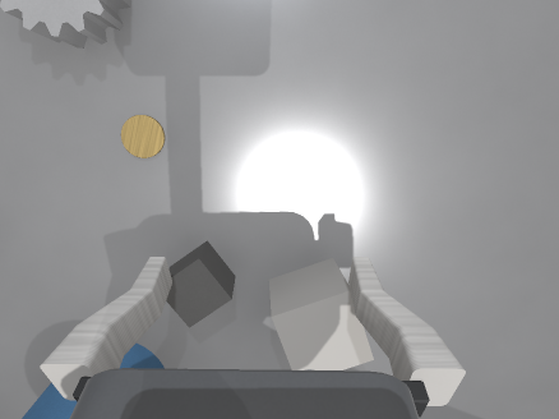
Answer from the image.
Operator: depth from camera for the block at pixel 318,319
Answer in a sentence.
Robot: In camera coordinates, the block at pixel 318,319 has a depth of 14.5 centimeters.
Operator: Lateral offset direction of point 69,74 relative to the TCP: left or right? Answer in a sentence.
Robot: To line up with point 69,74, the gripper must shift left.
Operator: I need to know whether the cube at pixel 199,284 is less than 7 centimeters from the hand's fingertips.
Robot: Yep.
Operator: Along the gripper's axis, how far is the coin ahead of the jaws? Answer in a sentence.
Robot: The remaining forward travel before the fingers are even with the coin is 5.0 centimeters.
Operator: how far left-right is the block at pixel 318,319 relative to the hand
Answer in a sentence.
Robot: Relative to the jaws, the side-to-side position of the block at pixel 318,319 is 2.6 centimeters right.
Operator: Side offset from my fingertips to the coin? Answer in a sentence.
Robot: For the fingers to line up with the coin, the hand should shift 5.8 centimeters left.
